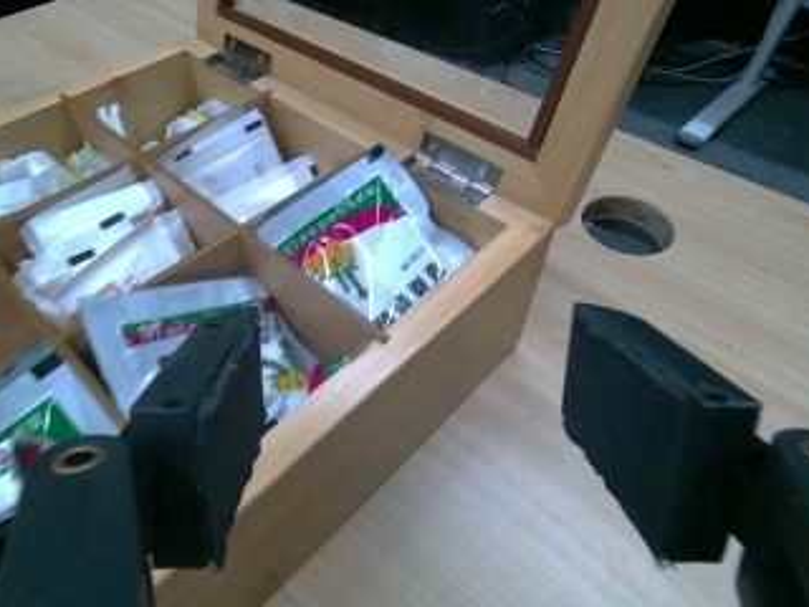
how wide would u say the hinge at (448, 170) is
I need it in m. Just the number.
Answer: 0.019
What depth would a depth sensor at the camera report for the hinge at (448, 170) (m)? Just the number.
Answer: 0.218
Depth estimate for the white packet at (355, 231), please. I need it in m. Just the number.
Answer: 0.216
